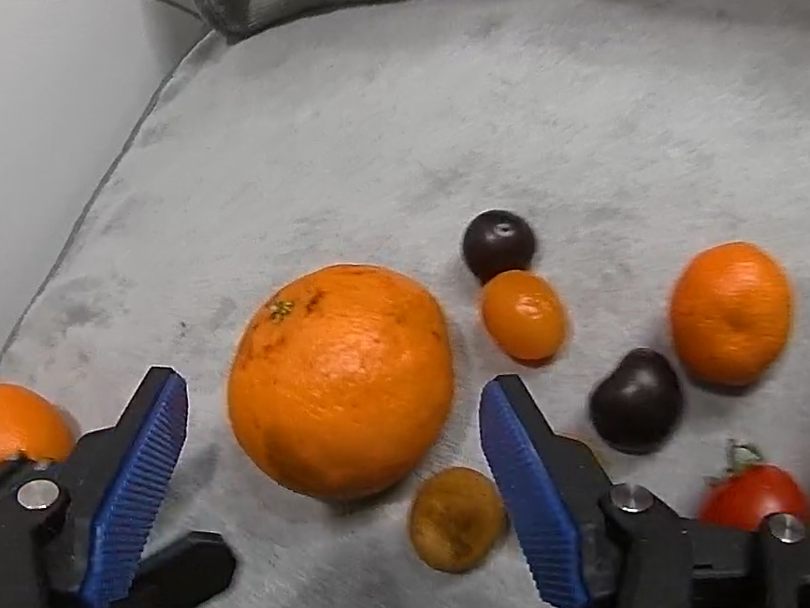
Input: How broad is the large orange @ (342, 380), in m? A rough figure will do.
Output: 0.06 m
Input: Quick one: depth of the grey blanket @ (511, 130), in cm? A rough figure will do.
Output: 21 cm
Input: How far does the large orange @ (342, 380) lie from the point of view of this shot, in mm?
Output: 143 mm
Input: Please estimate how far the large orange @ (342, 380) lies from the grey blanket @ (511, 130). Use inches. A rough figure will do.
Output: 5 in
